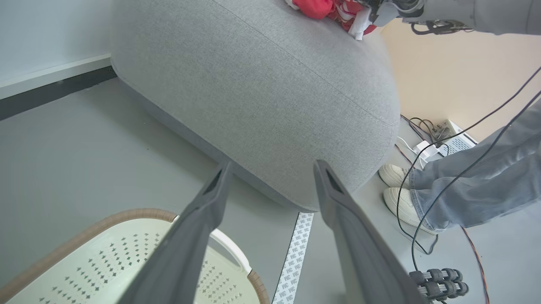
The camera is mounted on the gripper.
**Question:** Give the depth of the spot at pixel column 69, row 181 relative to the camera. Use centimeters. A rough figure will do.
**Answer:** 34 centimeters

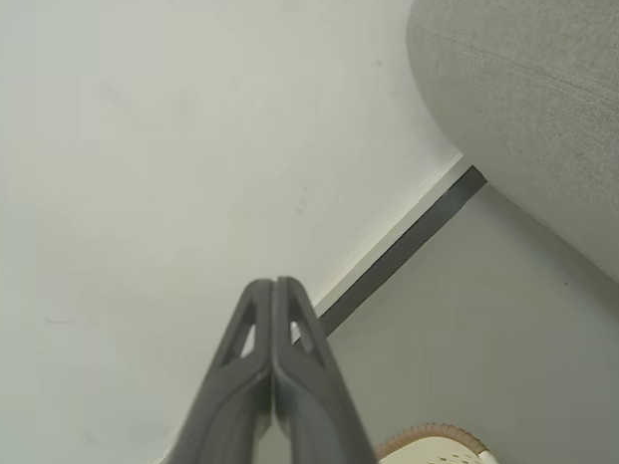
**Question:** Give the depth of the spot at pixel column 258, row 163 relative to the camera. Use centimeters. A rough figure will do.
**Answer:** 66 centimeters

